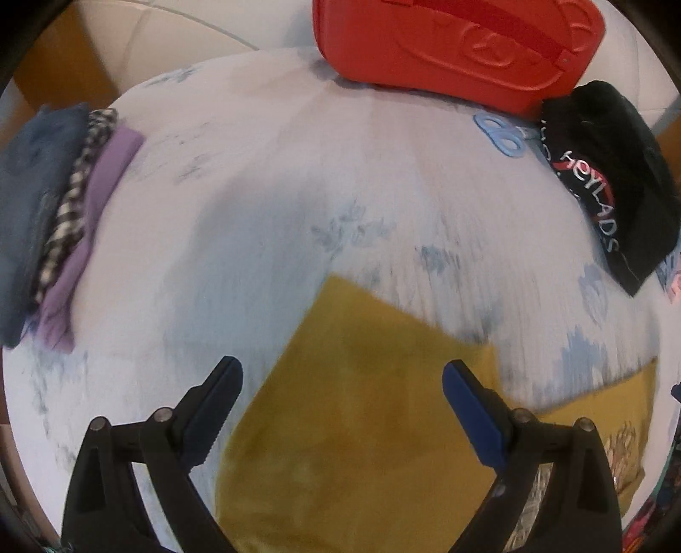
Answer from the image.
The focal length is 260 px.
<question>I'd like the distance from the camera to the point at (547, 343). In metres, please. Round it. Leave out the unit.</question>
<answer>0.15</answer>
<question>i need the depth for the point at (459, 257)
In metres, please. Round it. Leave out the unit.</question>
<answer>0.16</answer>
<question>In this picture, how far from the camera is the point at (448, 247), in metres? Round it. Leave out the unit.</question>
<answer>0.17</answer>
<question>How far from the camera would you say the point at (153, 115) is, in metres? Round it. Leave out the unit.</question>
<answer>0.20</answer>
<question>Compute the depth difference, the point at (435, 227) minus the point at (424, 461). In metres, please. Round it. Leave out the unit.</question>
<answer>0.04</answer>
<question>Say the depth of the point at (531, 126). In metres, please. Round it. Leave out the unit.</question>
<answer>0.22</answer>
